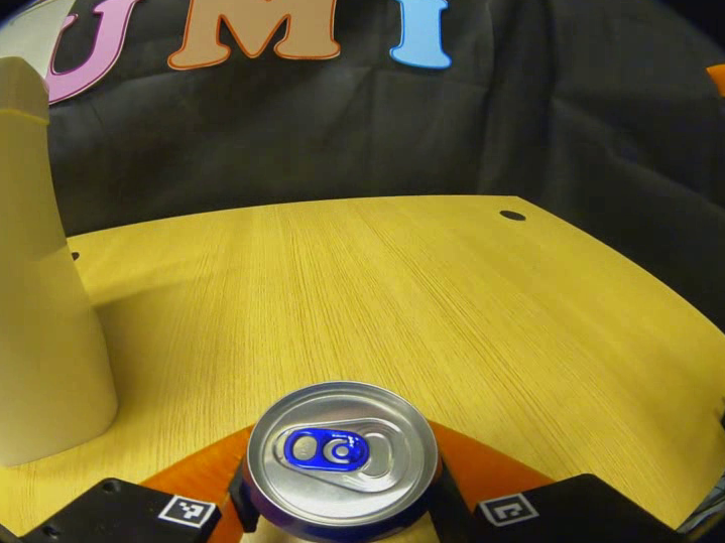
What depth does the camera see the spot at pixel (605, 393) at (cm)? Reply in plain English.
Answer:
The depth of the spot at pixel (605, 393) is 17.9 cm.
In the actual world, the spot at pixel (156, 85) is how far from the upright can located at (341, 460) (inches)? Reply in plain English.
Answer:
The distance separating the spot at pixel (156, 85) and the upright can located at (341, 460) is roughly 25.9 in.
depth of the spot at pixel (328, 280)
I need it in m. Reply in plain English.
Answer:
Looking through the camera, the spot at pixel (328, 280) is about 0.310 m away.
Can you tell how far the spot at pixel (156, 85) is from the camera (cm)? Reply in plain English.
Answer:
In this image, the depth of the spot at pixel (156, 85) is roughly 39.1 cm.
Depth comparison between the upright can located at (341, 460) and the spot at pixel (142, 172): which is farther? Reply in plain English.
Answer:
From the camera's viewpoint, the farther of the upright can located at (341, 460) and the spot at pixel (142, 172) is the spot at pixel (142, 172).
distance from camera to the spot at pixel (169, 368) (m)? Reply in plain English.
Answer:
Measured from the camera, the spot at pixel (169, 368) is 0.193 m away.
